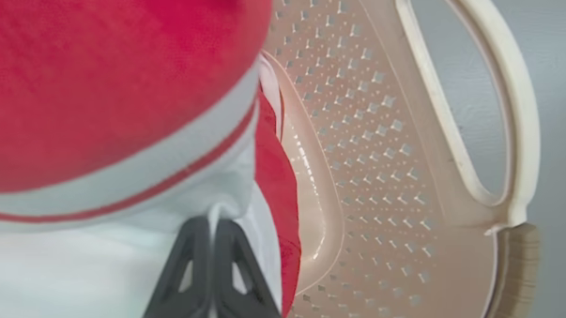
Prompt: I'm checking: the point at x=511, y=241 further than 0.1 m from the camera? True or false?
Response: True.

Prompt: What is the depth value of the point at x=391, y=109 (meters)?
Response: 0.22

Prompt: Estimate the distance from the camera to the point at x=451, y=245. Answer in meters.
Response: 0.21

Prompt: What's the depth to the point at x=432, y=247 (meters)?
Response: 0.22

